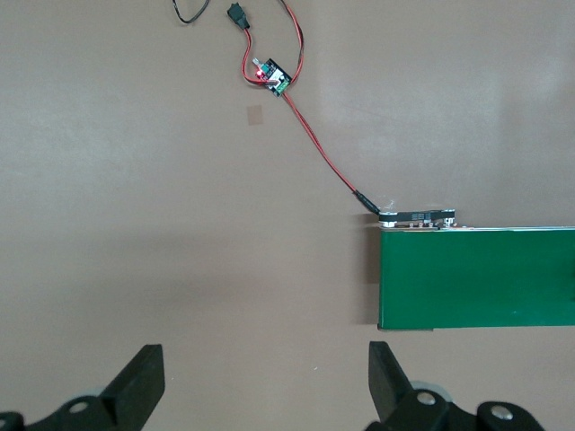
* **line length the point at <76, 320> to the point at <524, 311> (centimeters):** 72
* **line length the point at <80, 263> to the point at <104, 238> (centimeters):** 6
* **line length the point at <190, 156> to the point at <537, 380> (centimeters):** 71
